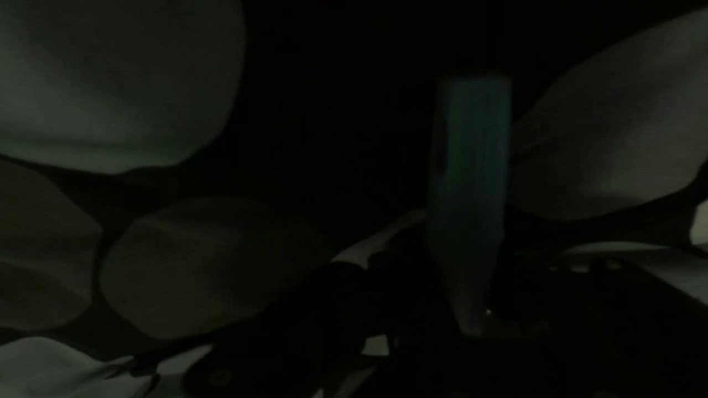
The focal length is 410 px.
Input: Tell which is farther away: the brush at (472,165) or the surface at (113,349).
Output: The surface at (113,349).
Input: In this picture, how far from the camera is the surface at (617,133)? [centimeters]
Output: 13.6 cm.
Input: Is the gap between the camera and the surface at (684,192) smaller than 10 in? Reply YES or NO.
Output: YES.
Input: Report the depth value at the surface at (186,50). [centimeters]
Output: 11.0 cm.
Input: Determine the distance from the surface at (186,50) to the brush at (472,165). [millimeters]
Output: 86 mm.
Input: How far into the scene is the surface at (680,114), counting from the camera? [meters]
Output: 0.135 m.
